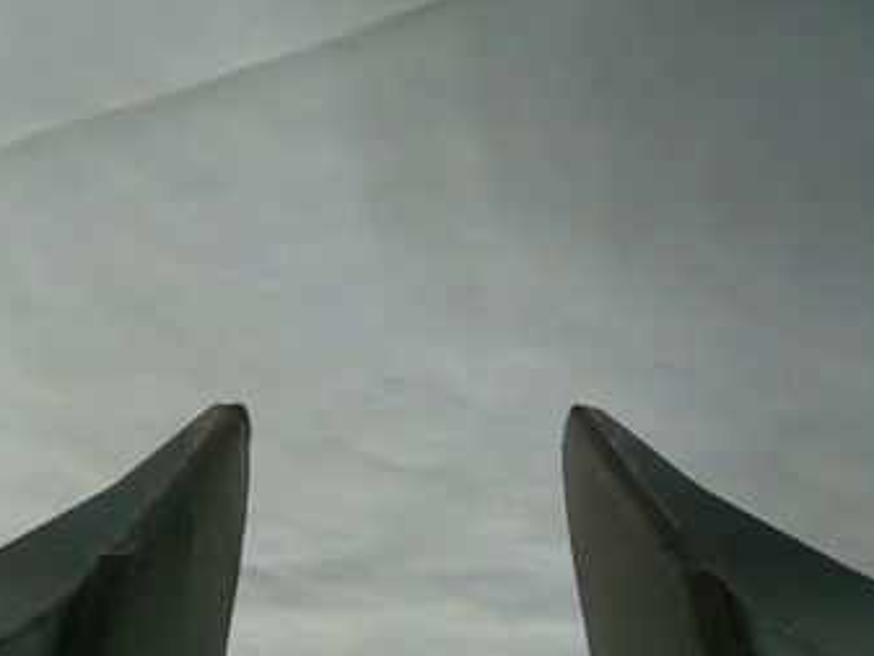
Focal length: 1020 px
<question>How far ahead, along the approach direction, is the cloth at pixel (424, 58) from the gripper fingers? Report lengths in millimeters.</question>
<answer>61 mm</answer>
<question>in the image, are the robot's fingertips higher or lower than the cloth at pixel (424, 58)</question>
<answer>Lower</answer>
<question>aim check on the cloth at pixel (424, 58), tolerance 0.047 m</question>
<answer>Yes</answer>
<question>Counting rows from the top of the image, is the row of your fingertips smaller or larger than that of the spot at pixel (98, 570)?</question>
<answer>Smaller</answer>
